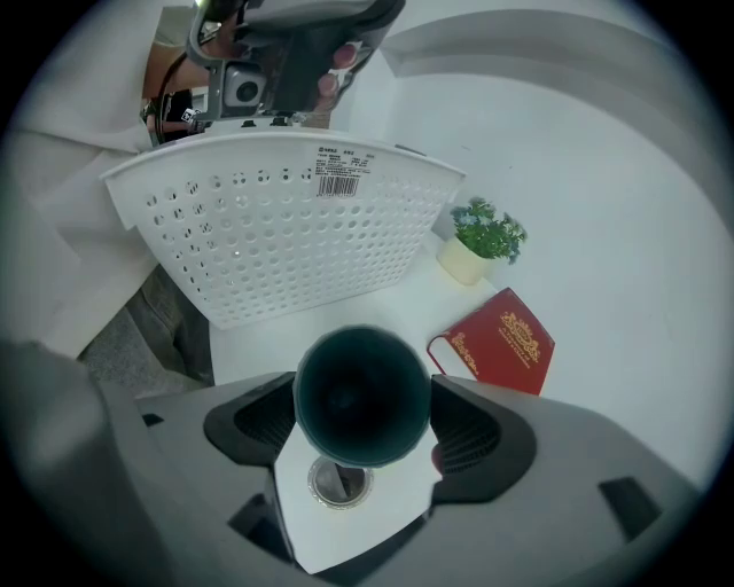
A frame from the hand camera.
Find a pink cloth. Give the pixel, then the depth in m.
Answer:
I can't tell, because I don't see any pink cloth.
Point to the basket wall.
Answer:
[288, 235]
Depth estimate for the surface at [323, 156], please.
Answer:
It's about 0.099 metres away.
